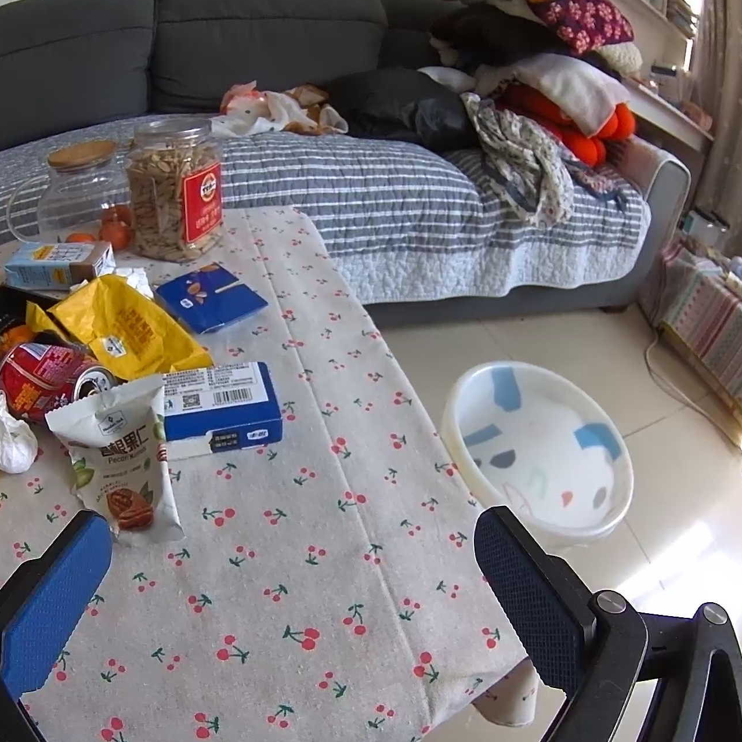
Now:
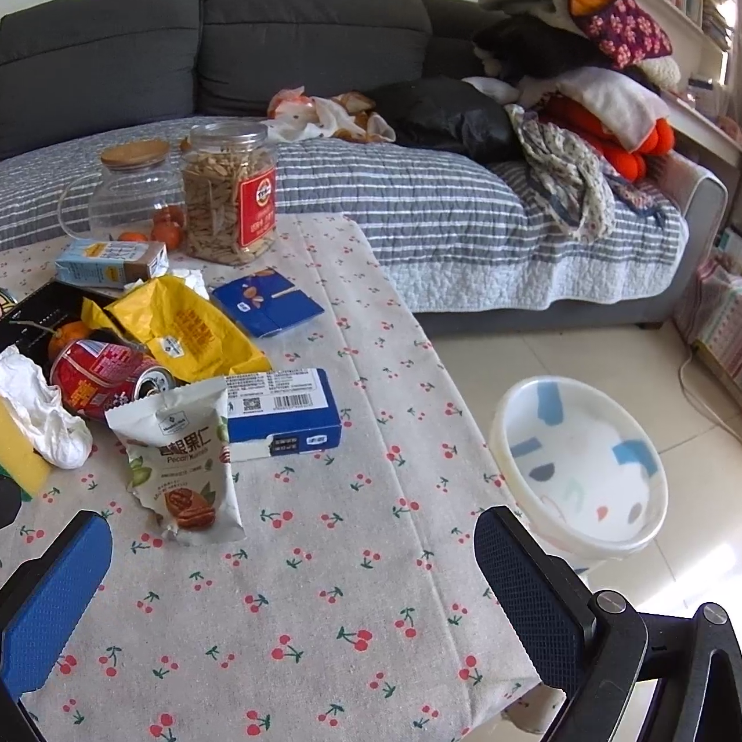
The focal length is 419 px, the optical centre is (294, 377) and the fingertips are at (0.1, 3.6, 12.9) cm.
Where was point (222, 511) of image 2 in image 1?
[160, 511]
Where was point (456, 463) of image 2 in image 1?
[405, 454]
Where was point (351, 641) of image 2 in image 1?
[298, 640]
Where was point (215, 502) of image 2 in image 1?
[153, 502]
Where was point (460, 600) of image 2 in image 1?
[412, 595]
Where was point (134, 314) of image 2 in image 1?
[77, 315]
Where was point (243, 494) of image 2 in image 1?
[184, 492]
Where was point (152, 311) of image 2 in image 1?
[94, 311]
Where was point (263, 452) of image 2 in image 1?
[204, 449]
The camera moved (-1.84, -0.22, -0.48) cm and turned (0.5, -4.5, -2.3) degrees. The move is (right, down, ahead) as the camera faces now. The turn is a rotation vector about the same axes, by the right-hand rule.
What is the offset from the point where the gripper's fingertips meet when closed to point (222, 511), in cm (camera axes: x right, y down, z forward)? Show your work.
In image 1: (160, 511)
Lens distortion: too large to triangulate
Depth by eye ≈ 20.8 cm
Right of the camera ≈ -3.7 cm
Down from the camera ≈ 7.0 cm
Offset = (right, down, depth) − fingertips = (-3.7, 7.0, 20.8) − (0.1, 3.6, 12.9) = (-3.8, 3.4, 7.9) cm
Would closing now pinch that exact spot? no
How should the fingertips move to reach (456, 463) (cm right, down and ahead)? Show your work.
In image 1: (405, 454)
Lens distortion: too large to triangulate
Depth by eye ≈ 27.6 cm
Right of the camera ≈ 11.4 cm
Down from the camera ≈ 6.1 cm
Offset = (right, down, depth) − fingertips = (11.4, 6.1, 27.6) − (0.1, 3.6, 12.9) = (11.3, 2.5, 14.7) cm
Would closing now pinch that exact spot? no
